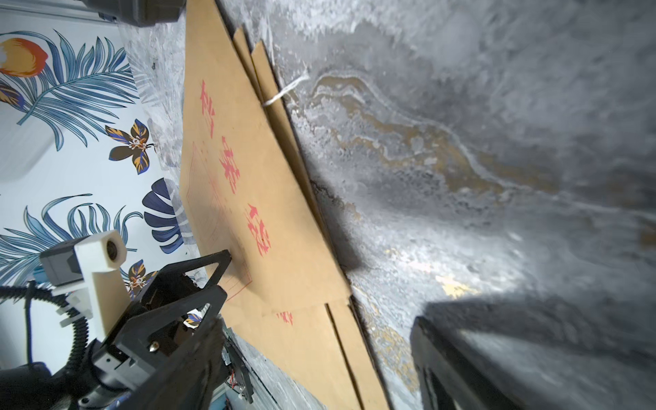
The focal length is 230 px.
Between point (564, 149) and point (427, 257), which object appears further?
point (427, 257)

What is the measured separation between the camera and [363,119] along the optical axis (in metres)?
0.093

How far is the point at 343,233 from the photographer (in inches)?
4.70

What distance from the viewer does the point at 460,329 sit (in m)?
0.084

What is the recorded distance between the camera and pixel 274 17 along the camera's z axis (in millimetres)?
118

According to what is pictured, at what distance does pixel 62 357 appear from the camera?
534 mm

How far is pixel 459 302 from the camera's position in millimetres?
82

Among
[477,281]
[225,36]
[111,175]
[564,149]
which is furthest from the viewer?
[111,175]

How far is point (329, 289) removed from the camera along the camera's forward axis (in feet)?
0.443

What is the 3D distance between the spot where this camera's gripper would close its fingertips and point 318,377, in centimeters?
11.4

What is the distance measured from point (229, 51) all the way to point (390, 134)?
12.9 centimetres

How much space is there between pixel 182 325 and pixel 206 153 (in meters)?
0.163

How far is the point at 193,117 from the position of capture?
0.257 meters

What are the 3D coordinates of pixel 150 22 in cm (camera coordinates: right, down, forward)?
(-14.0, -13.9, 19.2)

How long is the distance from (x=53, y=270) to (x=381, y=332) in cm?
26.7

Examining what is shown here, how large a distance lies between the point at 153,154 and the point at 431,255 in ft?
2.586

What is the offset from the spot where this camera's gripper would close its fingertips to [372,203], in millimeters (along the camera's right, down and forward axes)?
(23, -49, 4)

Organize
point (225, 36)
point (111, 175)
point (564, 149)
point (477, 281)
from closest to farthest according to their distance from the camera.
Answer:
point (564, 149)
point (477, 281)
point (225, 36)
point (111, 175)

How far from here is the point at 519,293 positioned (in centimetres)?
6.6

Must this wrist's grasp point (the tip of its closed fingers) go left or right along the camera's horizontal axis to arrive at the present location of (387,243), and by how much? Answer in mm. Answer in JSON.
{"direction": "right", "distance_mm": 29}

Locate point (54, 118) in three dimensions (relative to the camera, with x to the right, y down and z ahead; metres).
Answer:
(-0.626, -0.183, 0.544)

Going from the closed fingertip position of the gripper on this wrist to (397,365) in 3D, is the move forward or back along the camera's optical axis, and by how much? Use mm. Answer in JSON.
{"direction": "forward", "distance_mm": 19}

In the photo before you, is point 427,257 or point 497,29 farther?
point 427,257

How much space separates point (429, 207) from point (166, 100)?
427 millimetres

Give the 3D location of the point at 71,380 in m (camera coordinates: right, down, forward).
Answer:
(-0.223, 0.152, 0.208)

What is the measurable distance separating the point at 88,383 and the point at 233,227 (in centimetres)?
18.2
